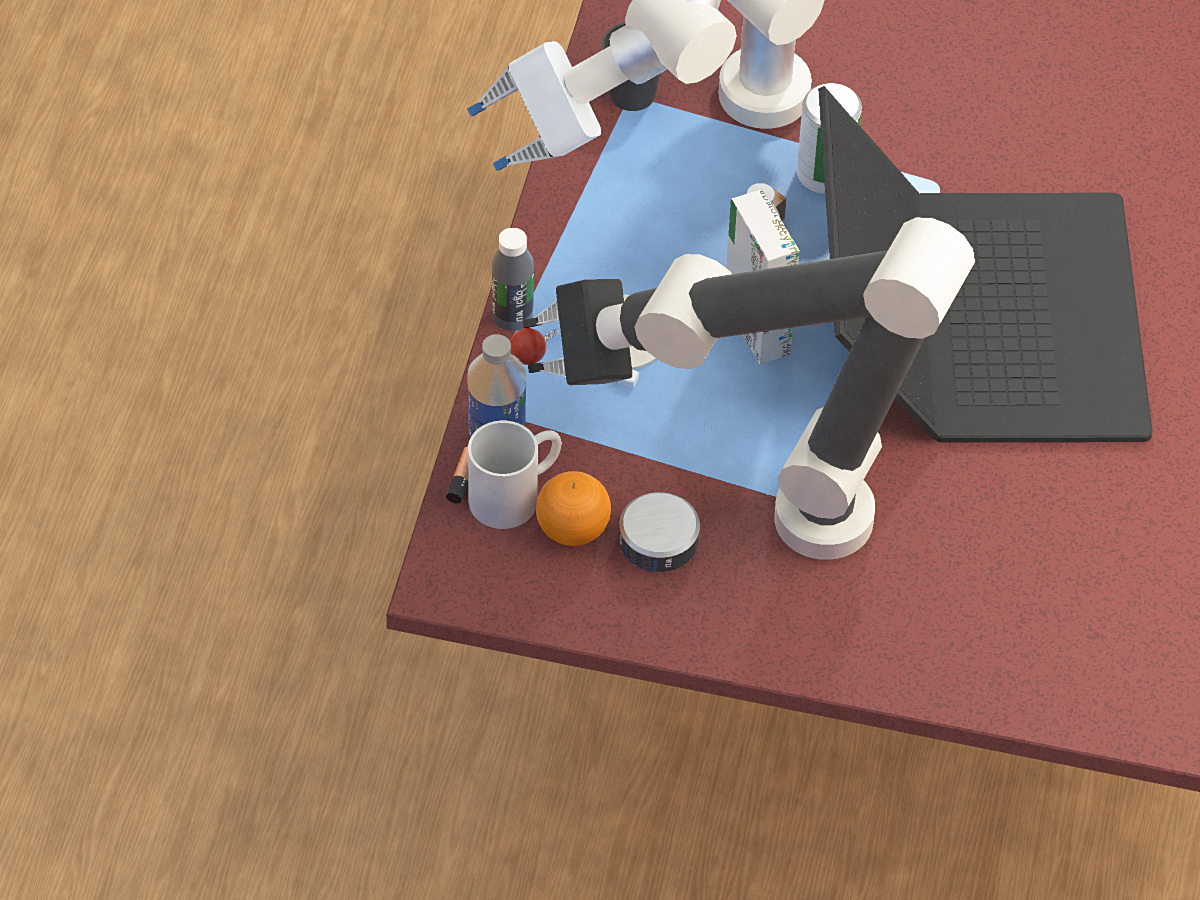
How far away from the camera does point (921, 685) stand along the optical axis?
4.120m

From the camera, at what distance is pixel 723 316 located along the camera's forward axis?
4007 millimetres

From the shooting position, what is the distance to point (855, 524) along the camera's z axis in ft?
13.776

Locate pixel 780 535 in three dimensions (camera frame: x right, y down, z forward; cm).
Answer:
(19.1, 9.1, 422.4)

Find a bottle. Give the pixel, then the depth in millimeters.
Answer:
(496, 385), 4193 millimeters

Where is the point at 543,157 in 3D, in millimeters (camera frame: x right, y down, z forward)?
(-60, -313, 4266)

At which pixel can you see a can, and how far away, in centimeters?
(659, 532), 418.9 centimeters

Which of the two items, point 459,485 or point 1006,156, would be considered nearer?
point 459,485

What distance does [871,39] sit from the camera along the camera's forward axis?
15.316 ft

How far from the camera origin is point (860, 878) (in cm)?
468.9

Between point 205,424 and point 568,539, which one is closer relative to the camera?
point 568,539

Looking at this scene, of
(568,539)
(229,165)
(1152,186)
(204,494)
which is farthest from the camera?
(229,165)

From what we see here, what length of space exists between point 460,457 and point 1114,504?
70.2 centimetres

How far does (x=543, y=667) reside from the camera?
4.862m

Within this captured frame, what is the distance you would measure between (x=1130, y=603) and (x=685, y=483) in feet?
1.607

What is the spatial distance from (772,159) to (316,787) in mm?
930

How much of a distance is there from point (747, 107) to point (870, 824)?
869 mm

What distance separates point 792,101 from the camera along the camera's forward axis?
179.53 inches

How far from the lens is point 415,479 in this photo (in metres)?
5.031
